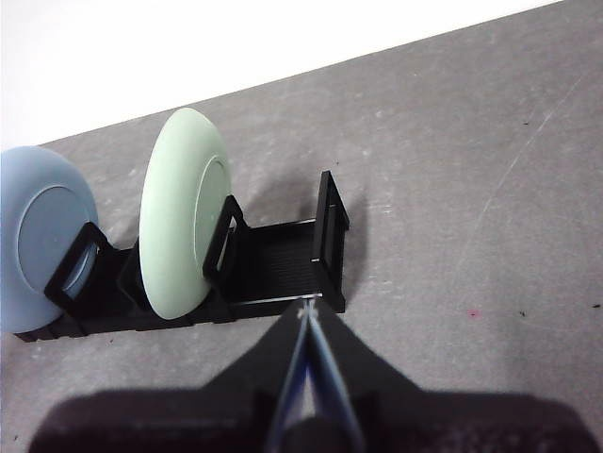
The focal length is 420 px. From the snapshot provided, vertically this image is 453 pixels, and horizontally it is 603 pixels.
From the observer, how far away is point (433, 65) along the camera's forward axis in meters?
0.646

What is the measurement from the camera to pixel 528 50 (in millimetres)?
592

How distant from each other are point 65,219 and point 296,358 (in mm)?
462

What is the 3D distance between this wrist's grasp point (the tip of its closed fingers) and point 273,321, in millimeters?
296

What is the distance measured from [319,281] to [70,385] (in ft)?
0.965

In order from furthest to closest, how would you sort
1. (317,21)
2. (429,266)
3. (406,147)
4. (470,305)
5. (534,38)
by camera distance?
(317,21) > (534,38) > (406,147) > (429,266) > (470,305)

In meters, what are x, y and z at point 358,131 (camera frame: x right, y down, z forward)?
(0.069, -0.131, 0.594)

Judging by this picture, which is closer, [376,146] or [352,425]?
[352,425]

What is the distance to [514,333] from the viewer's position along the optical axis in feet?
1.097

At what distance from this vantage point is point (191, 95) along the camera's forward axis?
2.767ft

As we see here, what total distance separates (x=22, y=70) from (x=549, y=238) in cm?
95.8

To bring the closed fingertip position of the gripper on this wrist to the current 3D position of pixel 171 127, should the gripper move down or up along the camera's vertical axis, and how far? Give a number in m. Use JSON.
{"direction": "up", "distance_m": 0.103}

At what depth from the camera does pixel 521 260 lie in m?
0.375

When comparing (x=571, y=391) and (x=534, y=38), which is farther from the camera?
(x=534, y=38)

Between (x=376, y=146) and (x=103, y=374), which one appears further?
(x=376, y=146)

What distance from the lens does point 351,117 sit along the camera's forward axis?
24.62 inches

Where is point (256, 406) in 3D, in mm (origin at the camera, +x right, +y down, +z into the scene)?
(-7, 25, 58)

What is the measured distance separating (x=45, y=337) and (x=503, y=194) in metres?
0.537

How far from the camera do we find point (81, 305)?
0.496 m

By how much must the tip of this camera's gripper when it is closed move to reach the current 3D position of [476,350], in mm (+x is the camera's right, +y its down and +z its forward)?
(132, 73, 202)

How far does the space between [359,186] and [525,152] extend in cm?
18.3

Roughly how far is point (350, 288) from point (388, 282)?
38 mm

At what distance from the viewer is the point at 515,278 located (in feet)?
1.200

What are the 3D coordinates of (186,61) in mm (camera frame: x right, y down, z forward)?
(-229, -305, 795)

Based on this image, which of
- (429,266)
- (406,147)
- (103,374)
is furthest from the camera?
(406,147)

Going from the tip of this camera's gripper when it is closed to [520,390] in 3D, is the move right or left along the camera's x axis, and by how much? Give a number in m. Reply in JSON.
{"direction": "right", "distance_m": 0.152}

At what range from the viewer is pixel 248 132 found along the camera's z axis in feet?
2.272
